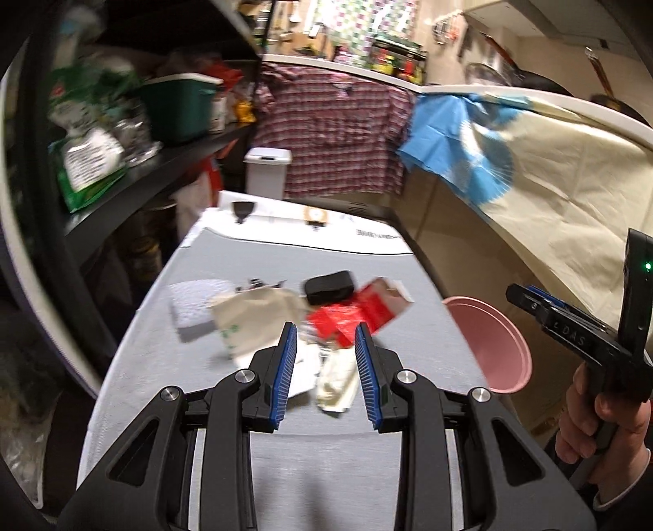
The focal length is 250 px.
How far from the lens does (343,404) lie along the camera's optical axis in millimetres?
230

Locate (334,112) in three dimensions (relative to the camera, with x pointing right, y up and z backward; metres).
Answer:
(0.038, 0.742, -1.057)

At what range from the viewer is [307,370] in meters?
0.24

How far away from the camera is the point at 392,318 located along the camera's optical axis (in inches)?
11.56

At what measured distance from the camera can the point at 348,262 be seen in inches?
18.26

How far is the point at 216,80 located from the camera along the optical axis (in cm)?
47.1

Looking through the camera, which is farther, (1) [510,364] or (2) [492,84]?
(2) [492,84]

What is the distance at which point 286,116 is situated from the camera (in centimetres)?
103.9

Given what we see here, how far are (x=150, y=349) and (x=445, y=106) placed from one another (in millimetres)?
1135

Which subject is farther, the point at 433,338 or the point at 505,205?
the point at 505,205

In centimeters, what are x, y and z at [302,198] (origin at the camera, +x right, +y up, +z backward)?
(-12.8, 35.8, -129.0)

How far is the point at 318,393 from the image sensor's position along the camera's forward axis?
0.772 ft

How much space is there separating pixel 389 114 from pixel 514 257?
0.92 meters

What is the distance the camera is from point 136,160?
30.0 cm

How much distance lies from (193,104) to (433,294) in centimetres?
63.1

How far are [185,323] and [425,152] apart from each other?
972mm

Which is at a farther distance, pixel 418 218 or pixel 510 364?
pixel 418 218

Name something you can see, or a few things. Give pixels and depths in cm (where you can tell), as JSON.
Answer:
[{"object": "plaid shirt", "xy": [335, 135], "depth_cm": 112.5}, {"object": "red wrapper", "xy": [351, 319]}, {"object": "grey table", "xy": [327, 470], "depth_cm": 17.5}, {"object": "beige paper bag", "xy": [253, 319], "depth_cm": 24.9}, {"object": "cream wrapper", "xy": [337, 384], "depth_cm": 22.8}]
